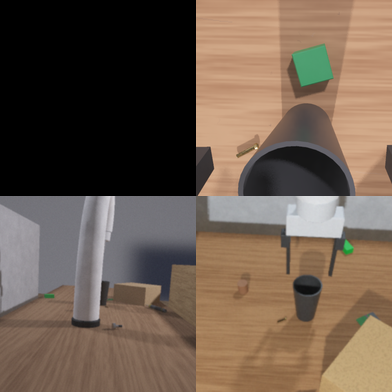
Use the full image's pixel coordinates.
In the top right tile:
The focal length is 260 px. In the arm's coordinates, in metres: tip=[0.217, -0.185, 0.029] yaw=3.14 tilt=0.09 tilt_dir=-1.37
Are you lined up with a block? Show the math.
Block: pixel (312, 65)
Spot straight below the gripper: (302, 136)
Offset right in the image ≈ 0.005 m
Offset up in the image ≈ 0.034 m
Image right, in the arm's axes = (cos(yaw), sin(yaw)) = (cos(3.14), sin(3.14)) = (-1.000, 0.002)
Image up, in the arm's axes = (-sin(yaw), cos(yaw)) = (-0.002, -1.000)
Move = offset right * image right + offset up * image up = 0.005 * (-1.000, 0.002) + 0.034 * (-0.002, -1.000) = (-0.005, -0.034) m
Target = tip + move = (0.217, -0.185) + (-0.005, -0.034) = (0.212, -0.219) m
Length of the move = sqrt((-0.005)^2 + (-0.034)^2) = 0.034 m
Lined up (within 0.02 m)? 0.034 >= 0.02, so no
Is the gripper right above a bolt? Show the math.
Bolt: pixel (248, 150)
Spot straight below the gripper: (302, 136)
Offset right in the image ≈ -0.061 m
Offset up in the image ≈ -0.052 m
Image right, in the arm's axes = (cos(yaw), sin(yaw)) = (cos(3.14), sin(3.14)) = (-1.000, 0.002)
Image up, in the arm's axes = (-sin(yaw), cos(yaw)) = (-0.002, -1.000)
Move = offset right * image right + offset up * image up = -0.061 * (-1.000, 0.002) + (-0.052) * (-0.002, -1.000) = (0.061, 0.052) m
Target = tip + move = (0.217, -0.185) + (0.061, 0.052) = (0.278, -0.133) m
Length of the move = sqrt(0.061^2 + 0.052^2) = 0.080 m
Lined up (within 0.02 m)? 0.080 >= 0.02, so no
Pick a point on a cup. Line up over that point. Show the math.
Cup: pixel (298, 161)
Spot straight below the gripper: (302, 136)
Offset right in the image ≈ -0.009 m
Offset up in the image ≈ -0.051 m
Image right, in the arm's axes = (cos(yaw), sin(yaw)) = (cos(3.14), sin(3.14)) = (-1.000, 0.002)
Image up, in the arm's axes = (-sin(yaw), cos(yaw)) = (-0.002, -1.000)
Move = offset right * image right + offset up * image up = -0.009 * (-1.000, 0.002) + (-0.051) * (-0.002, -1.000) = (0.009, 0.051) m
Target = tip + move = (0.217, -0.185) + (0.009, 0.051) = (0.226, -0.134) m
Length of the move = sqrt(0.009^2 + 0.051^2) = 0.052 m
Lined up to begin with (within 0.02 m)? 0.052 >= 0.02, so no
